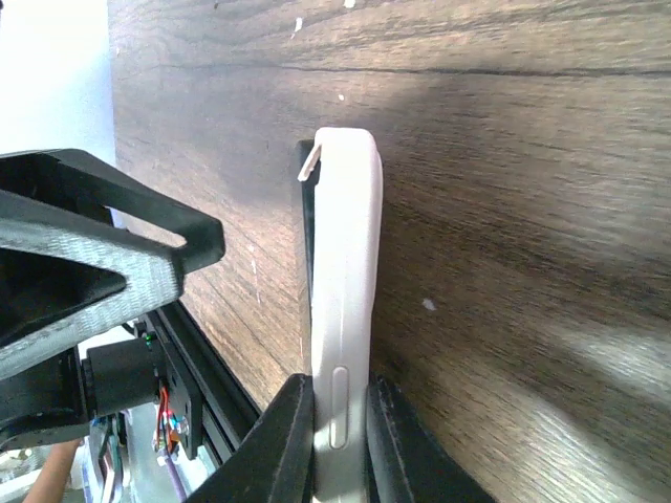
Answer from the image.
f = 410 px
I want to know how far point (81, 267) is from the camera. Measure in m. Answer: Estimated at 0.130 meters.
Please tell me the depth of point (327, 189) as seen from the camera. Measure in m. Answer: It's about 0.077 meters away.
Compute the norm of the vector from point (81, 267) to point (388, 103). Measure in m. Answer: roughly 0.110 meters
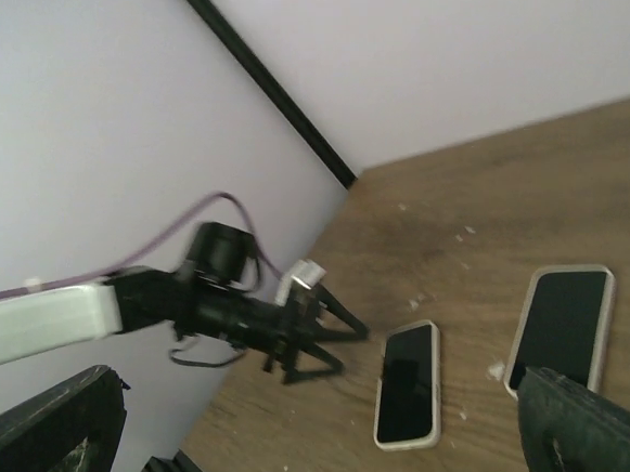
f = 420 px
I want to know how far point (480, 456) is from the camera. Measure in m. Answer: Estimated at 0.384 meters.
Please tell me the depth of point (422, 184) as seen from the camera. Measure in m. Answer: It's about 0.792 meters away.
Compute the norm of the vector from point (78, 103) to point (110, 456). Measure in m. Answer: roughly 0.774 meters
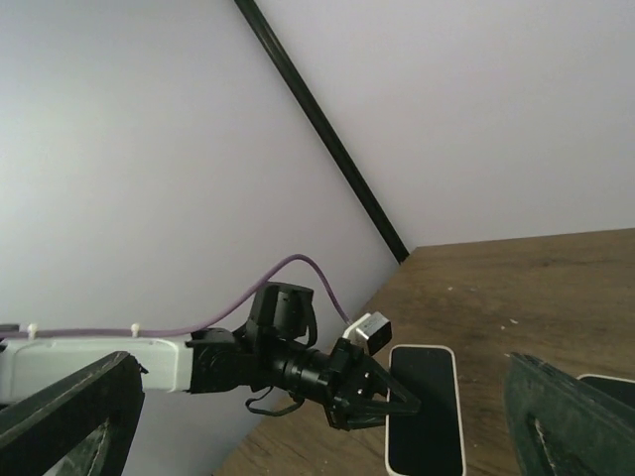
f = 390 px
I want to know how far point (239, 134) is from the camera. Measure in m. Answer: Estimated at 0.869 meters.
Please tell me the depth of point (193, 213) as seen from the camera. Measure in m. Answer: It's about 0.805 meters away.
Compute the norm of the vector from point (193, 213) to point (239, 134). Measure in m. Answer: roughly 0.210 meters
